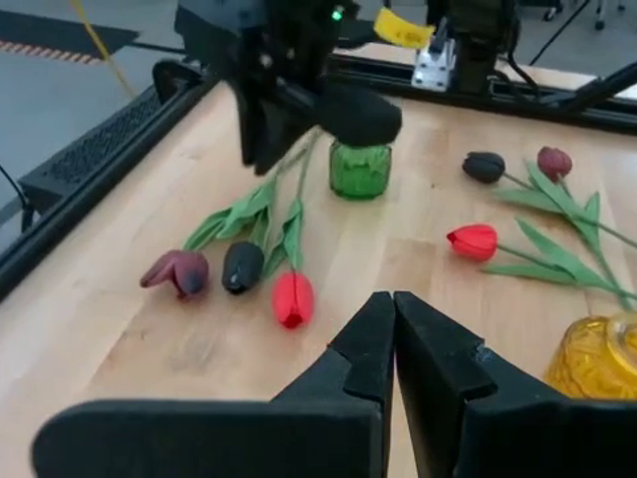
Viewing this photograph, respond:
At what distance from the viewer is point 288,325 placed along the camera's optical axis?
0.35 m

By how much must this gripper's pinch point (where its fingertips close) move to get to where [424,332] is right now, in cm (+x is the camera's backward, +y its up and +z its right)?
(2.8, 0.3, 0.1)

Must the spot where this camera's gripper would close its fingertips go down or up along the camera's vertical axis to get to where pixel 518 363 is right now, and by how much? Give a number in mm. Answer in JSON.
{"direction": "down", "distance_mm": 80}

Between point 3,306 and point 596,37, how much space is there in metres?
3.79

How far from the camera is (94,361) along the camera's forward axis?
0.34 m

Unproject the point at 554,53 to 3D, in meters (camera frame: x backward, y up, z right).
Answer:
(-2.769, 1.247, 1.586)

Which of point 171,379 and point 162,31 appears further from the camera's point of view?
point 162,31

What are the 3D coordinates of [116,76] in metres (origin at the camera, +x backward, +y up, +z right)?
(-2.559, 0.931, -1.154)

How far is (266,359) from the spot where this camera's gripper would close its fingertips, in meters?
0.25

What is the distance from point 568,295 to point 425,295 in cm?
13.4

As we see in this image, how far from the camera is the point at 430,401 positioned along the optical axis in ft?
0.24

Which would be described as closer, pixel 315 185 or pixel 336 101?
pixel 336 101

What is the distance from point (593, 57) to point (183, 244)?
3288mm

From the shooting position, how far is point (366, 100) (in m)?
0.29

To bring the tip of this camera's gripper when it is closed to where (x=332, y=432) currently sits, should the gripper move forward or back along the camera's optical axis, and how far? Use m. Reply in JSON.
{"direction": "back", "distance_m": 0.073}

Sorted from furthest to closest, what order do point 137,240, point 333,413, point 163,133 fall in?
point 163,133, point 137,240, point 333,413

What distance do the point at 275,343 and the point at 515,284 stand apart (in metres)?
0.23

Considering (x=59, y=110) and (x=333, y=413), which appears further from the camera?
(x=59, y=110)

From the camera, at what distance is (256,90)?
0.32 meters

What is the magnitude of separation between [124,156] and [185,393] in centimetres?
29.3

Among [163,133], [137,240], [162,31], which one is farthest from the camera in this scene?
[162,31]

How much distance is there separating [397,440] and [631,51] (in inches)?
141.79

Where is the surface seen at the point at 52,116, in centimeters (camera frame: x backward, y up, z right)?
(-225.2, 61.3, -132.4)

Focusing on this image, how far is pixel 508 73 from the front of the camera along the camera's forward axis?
65.7 centimetres

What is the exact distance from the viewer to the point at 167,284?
0.39 m

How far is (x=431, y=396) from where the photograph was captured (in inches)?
2.87

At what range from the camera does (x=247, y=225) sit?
1.432ft
